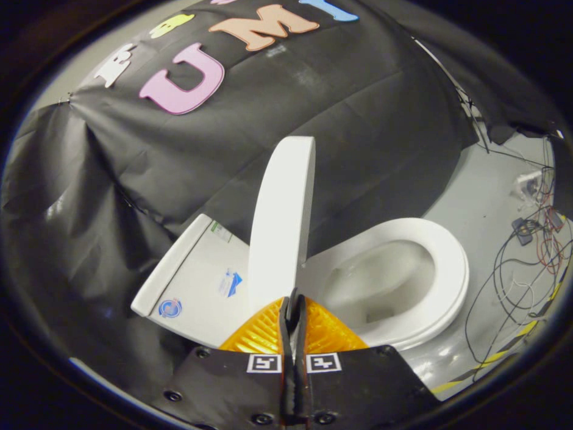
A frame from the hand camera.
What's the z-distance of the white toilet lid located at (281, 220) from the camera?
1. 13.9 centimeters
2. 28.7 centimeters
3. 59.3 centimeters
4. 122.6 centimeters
1. 13.9 centimeters
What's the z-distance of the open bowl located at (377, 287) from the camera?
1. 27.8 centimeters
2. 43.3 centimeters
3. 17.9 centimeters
2. 43.3 centimeters
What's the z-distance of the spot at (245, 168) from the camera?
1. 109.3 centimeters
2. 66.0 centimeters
2. 66.0 centimeters
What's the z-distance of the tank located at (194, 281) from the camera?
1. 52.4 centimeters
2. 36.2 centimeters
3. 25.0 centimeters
2. 36.2 centimeters
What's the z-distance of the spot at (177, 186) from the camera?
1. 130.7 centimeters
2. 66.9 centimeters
2. 66.9 centimeters
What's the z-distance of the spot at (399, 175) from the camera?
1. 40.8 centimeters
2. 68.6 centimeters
2. 68.6 centimeters
